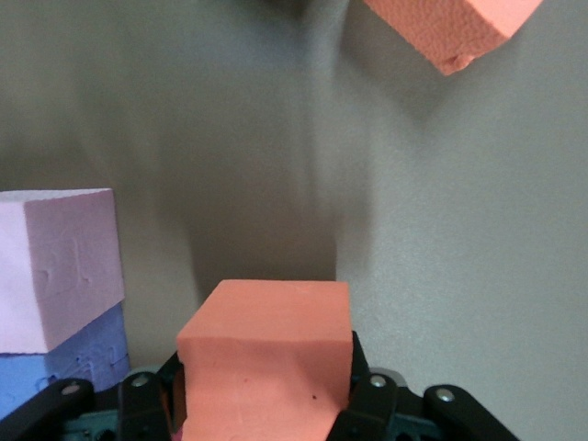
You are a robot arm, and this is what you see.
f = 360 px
> If I'm looking through this camera, how far away is the small matte orange foam cube located at 267,363? (in cm) A rough figure will do. Digits only.
12
> Which is nearer in depth, the point at 430,99 or the point at 378,407?
point at 378,407
> Give me the direct distance from the small matte orange foam cube located at 267,363 to the point at 150,382. (in cm) A rough figure will do. Digits only.
4
> Between the point at 150,382 and the point at 133,41, which is at greater depth?
point at 133,41
